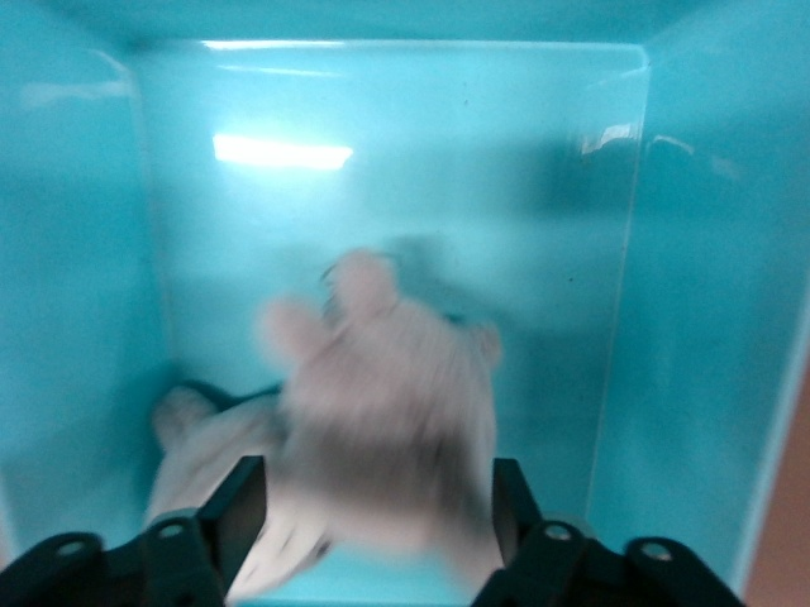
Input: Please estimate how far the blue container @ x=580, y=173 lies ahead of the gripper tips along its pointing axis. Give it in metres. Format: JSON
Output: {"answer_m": 0.064}
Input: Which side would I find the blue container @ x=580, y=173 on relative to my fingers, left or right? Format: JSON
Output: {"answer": "right"}
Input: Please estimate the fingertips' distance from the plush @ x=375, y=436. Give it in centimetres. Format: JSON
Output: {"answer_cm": 2.0}
